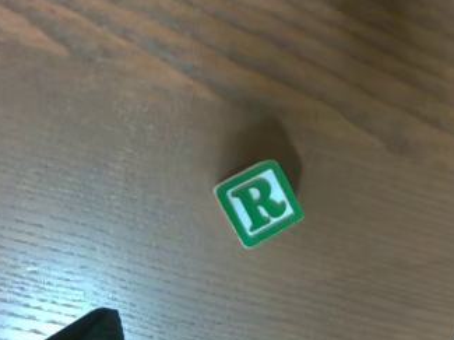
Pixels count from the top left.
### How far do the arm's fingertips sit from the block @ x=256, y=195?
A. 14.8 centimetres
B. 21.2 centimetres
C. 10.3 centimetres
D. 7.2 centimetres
C

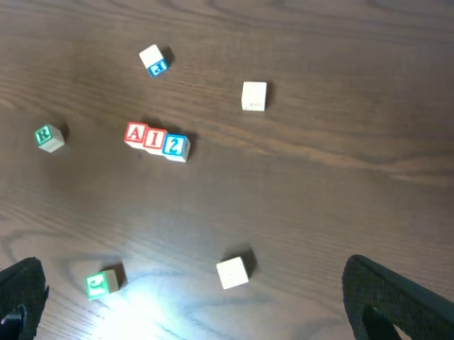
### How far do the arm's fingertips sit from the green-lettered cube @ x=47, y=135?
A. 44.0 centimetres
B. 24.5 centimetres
A

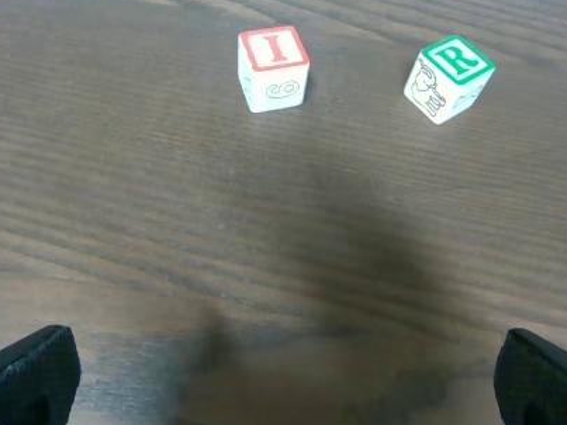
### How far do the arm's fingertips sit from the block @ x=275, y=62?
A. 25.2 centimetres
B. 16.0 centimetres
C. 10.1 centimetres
B

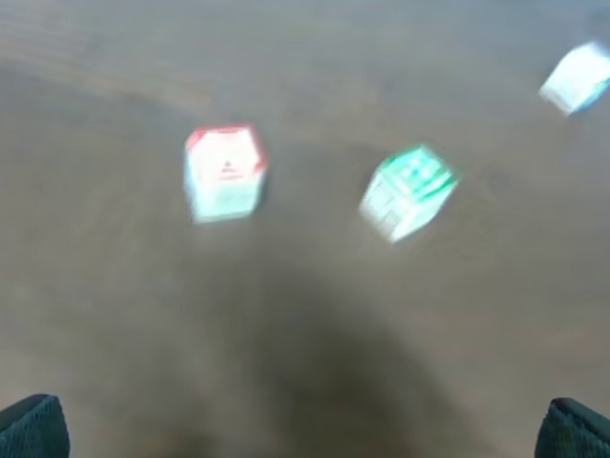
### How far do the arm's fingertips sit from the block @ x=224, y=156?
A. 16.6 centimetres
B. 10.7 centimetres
A

